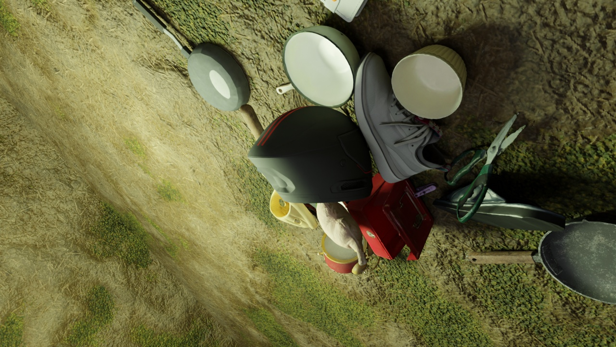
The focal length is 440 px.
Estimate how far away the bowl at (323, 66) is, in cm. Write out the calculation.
Edges: (328, 26), (311, 103)
Actual size across the view ~ 14.2 cm
Size in the image = sqrt((328 - 311)**2 + (103 - 26)**2) = 79 px
Distance from the camera = focal length * actual size / size in the image = 440 * 14.2 / 79 = 79.1 cm
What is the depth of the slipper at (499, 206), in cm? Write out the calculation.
Edges: (443, 196), (564, 228)
Actual size across the view ~ 22.2 cm
Size in the image = sqrt((564 - 443)**2 + (228 - 196)**2) = 125 px
Distance from the camera = focal length * actual size / size in the image = 440 * 22.2 / 125 = 78.1 cm
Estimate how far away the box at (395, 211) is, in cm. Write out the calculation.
Edges: (372, 179), (420, 254)
Actual size across the view ~ 19.0 cm
Size in the image = sqrt((420 - 372)**2 + (254 - 179)**2) = 89 px
Distance from the camera = focal length * actual size / size in the image = 440 * 19.0 / 89 = 93.9 cm
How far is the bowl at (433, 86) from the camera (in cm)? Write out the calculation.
Edges: (391, 80), (466, 80)
Actual size across the view ~ 11.9 cm
Size in the image = 466 - 391 = 75 px
Distance from the camera = focal length * actual size / size in the image = 440 * 11.9 / 75 = 69.8 cm
